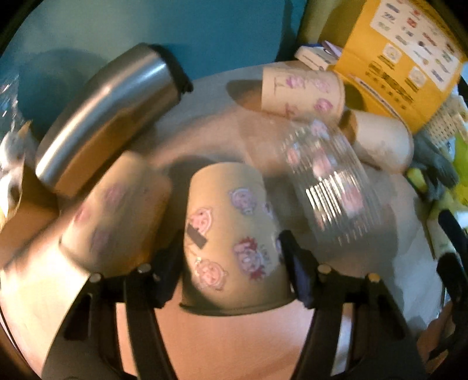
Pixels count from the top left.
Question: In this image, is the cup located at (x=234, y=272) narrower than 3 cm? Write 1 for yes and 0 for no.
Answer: 0

